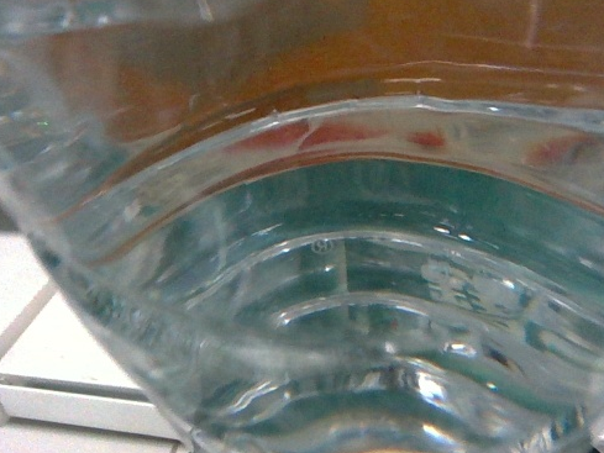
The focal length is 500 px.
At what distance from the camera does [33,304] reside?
0.376m

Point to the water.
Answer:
(322, 315)

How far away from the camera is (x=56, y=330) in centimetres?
35.6

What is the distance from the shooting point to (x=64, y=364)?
32.7cm

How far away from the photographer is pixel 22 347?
346 mm
